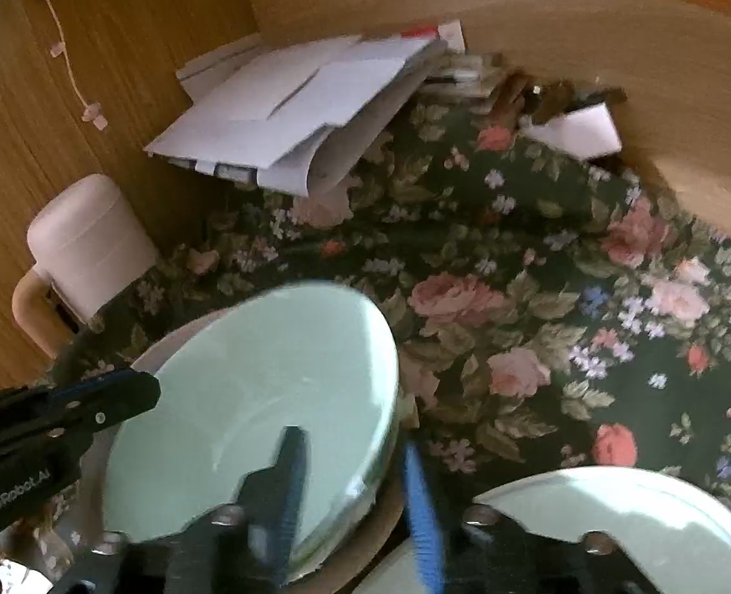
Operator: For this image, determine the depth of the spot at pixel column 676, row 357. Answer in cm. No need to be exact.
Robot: about 18 centimetres
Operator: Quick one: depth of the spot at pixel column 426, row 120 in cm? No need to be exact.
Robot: about 23 centimetres
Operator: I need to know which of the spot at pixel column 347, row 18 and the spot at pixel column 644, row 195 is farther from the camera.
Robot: the spot at pixel column 347, row 18
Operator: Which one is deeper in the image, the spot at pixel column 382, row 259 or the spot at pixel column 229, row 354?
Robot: the spot at pixel column 382, row 259
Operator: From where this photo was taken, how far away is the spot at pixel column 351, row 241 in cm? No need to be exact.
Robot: about 31 centimetres
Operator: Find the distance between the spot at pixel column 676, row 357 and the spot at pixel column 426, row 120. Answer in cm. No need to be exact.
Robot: about 21 centimetres
